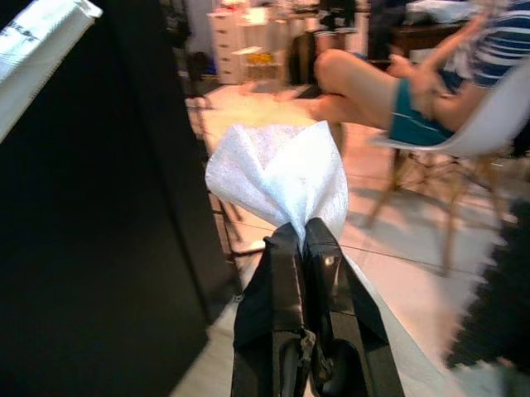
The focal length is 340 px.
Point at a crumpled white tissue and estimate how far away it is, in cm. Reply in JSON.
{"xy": [277, 178], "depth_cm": 10.8}
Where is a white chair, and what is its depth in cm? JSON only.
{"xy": [488, 125], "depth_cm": 86.5}
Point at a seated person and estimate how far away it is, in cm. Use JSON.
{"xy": [388, 91], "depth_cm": 101.4}
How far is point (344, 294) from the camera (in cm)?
6.9
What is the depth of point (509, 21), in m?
0.729
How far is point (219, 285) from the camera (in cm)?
100.2
